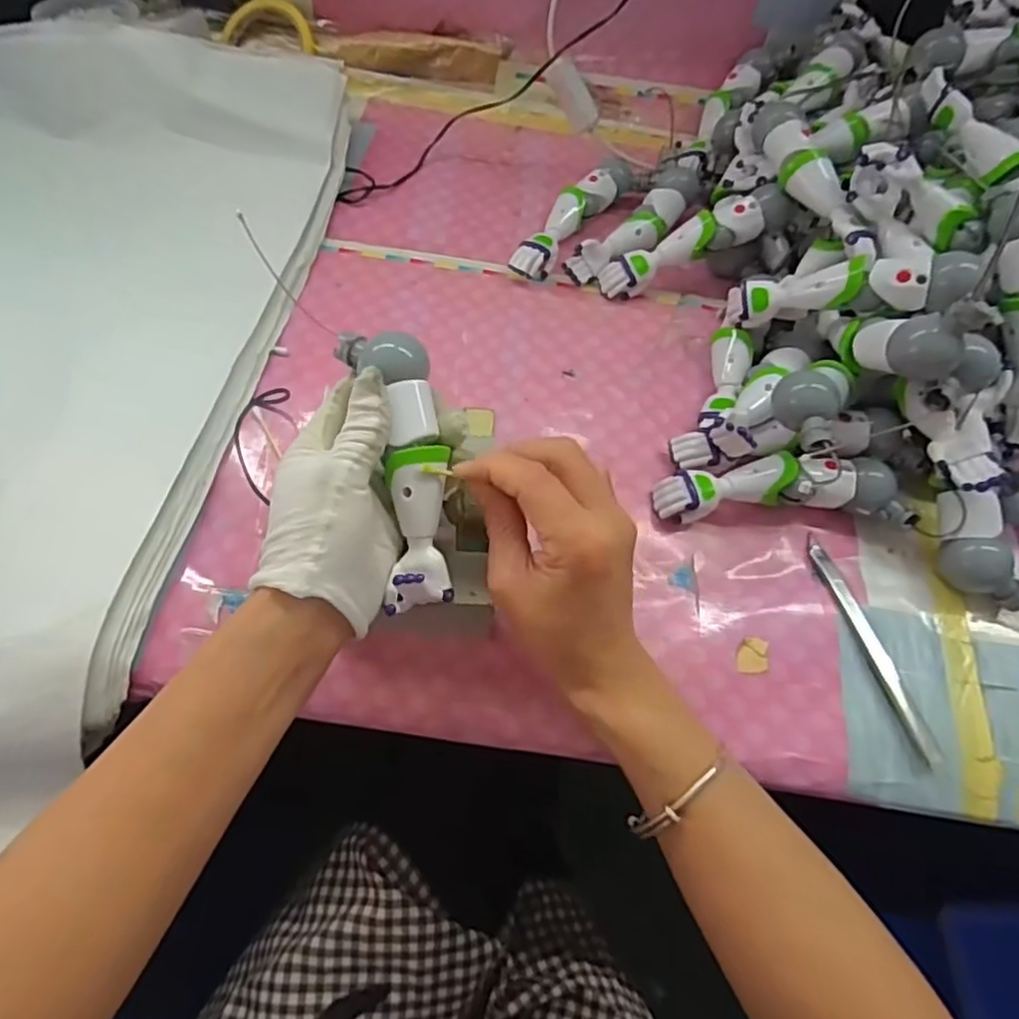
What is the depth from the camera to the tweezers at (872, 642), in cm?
38.7
